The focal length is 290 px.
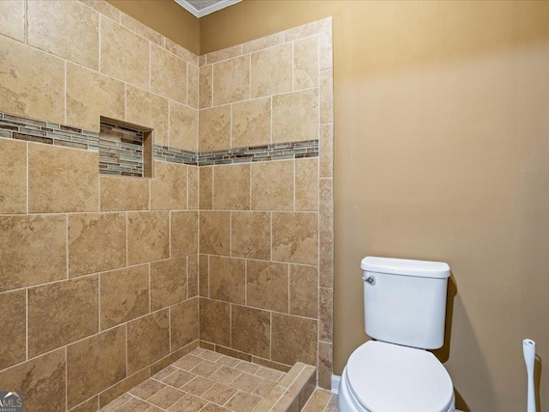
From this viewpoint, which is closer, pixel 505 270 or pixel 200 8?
pixel 505 270

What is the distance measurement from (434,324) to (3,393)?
1.86 metres

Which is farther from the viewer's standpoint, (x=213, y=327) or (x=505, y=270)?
(x=213, y=327)

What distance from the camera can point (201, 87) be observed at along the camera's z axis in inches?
83.8

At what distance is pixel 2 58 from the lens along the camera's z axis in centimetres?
117

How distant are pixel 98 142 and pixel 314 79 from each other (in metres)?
1.24

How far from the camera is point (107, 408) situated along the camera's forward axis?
4.95 feet

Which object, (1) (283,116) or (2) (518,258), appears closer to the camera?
(2) (518,258)

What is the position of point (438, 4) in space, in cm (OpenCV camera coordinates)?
(82, -101, 148)

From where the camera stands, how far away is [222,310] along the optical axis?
204 centimetres

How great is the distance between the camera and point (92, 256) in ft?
4.85

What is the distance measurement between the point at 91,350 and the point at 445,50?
2341 millimetres

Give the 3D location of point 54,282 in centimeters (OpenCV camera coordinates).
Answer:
(-102, 35, 134)

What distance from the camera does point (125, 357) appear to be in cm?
164

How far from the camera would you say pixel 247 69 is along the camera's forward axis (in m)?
1.93

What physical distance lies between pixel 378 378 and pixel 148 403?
1.22 m

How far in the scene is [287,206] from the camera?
181cm

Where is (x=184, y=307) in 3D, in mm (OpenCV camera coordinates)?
(-625, 704, 2022)

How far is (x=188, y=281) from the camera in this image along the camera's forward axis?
2.06m

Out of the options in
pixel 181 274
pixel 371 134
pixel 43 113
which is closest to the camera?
pixel 43 113

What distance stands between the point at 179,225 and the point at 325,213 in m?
0.99

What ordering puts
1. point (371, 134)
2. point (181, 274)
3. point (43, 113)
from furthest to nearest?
point (181, 274)
point (371, 134)
point (43, 113)

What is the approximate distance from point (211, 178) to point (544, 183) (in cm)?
182
